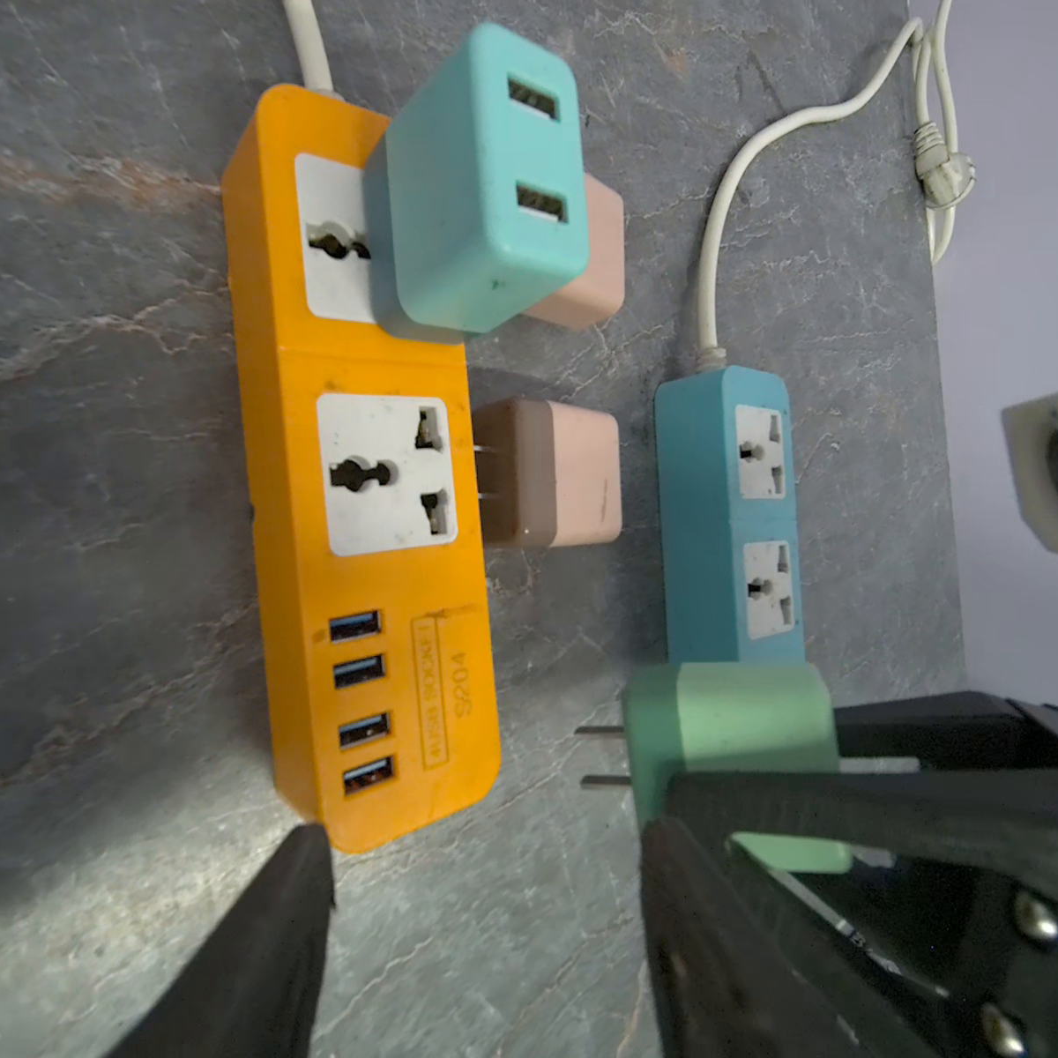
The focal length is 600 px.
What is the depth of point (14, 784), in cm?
12.1
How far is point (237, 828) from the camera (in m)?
0.144
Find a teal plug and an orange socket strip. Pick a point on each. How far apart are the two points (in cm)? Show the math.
Teal plug: at (484, 137), depth ≈ 10.1 cm
Orange socket strip: at (378, 648), depth ≈ 13.5 cm
Difference across the image ≈ 9.1 cm
Depth difference = 13.5 - 10.1 = 3.4 cm
Total distance = sqrt(difference across the image^2 + depth difference^2) = sqrt(9.1^2 + 3.4^2) = 9.7 cm
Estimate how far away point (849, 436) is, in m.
0.349
